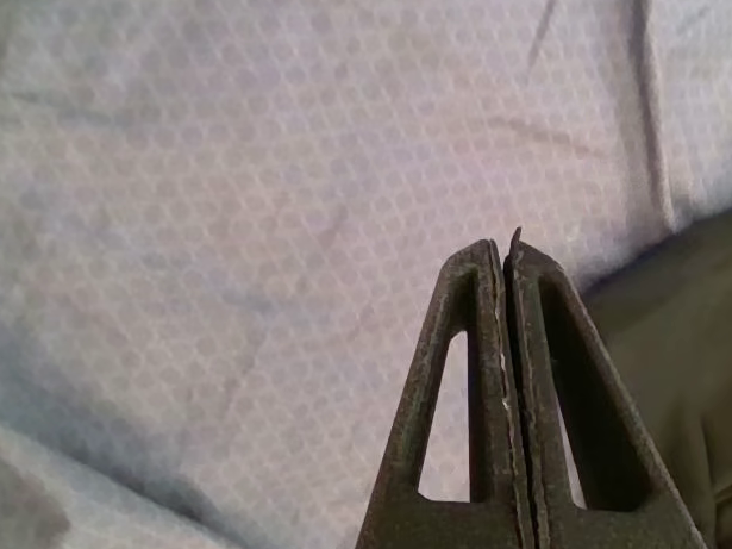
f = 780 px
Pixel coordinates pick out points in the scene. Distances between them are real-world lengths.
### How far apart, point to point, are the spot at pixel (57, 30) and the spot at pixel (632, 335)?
0.209m

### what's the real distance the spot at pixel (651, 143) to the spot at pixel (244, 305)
0.166m

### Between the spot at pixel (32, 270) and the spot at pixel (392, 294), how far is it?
0.112m

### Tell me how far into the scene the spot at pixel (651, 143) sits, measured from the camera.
0.292m

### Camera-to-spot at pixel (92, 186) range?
0.235m

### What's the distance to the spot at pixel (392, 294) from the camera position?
0.267m

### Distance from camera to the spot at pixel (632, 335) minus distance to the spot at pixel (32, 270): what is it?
0.037m

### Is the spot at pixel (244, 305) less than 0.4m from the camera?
yes

